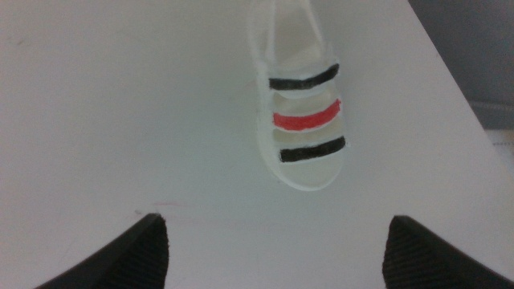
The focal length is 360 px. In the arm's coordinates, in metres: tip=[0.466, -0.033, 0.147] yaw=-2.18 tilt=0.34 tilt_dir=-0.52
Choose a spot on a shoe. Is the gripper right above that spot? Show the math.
Shoe: pixel (303, 120)
Going straight down, the gripper lands at: (272, 187)
Offset right in the image ≈ 0.019 m
Offset up in the image ≈ 0.045 m
Image right, in the arm's axes = (cos(yaw), sin(yaw)) = (cos(-2.18), sin(-2.18)) = (-0.572, -0.820)
Image up, in the arm's axes = (-sin(yaw), cos(yaw)) = (0.820, -0.572)
Move = offset right × image right + offset up × image up = 0.019 × (-0.572, -0.820) + 0.045 × (0.820, -0.572) = (0.026, -0.041) m
Target = tip + move = (0.466, -0.033) + (0.026, -0.041) = (0.492, -0.074) m
Distance to move = √(0.026² + (-0.041)²) = 0.049 m
Lined up (within 0.02 m)? 0.049 ≥ 0.02, so no
